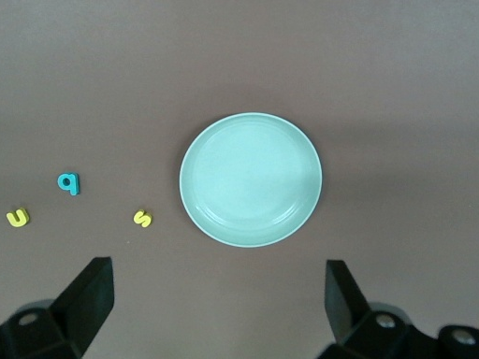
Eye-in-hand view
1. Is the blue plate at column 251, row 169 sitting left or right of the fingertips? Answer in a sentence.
From the hand's current position, the blue plate at column 251, row 169 is to the right.
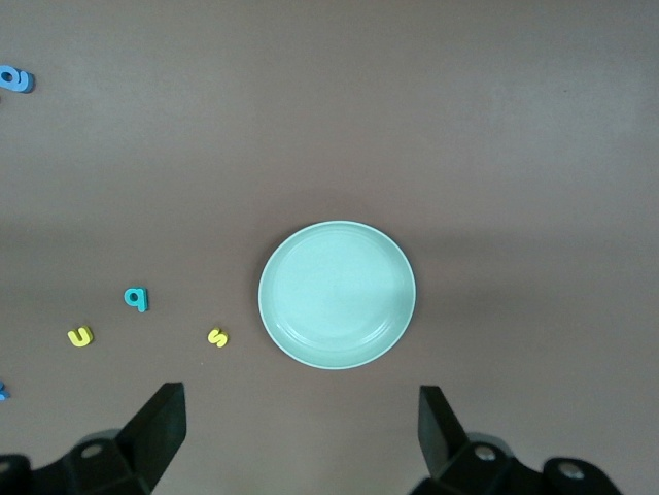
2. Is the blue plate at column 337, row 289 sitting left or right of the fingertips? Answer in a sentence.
From the hand's current position, the blue plate at column 337, row 289 is to the right.
